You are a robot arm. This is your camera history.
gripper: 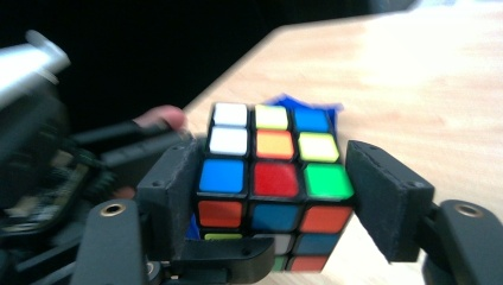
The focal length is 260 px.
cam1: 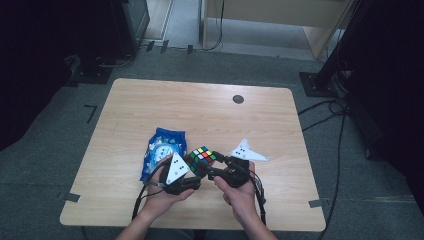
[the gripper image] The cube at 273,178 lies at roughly 0.100m from the camera.
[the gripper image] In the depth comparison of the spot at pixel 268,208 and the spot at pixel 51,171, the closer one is the spot at pixel 268,208.
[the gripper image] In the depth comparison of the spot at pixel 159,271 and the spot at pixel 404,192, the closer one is the spot at pixel 404,192.
